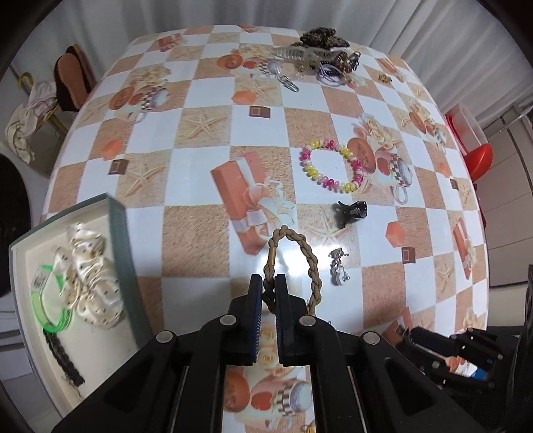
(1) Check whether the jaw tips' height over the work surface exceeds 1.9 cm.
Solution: yep
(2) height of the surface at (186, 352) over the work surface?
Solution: 10.9 cm
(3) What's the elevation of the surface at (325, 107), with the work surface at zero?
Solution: 0.0 cm
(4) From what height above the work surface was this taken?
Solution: 18.0 cm
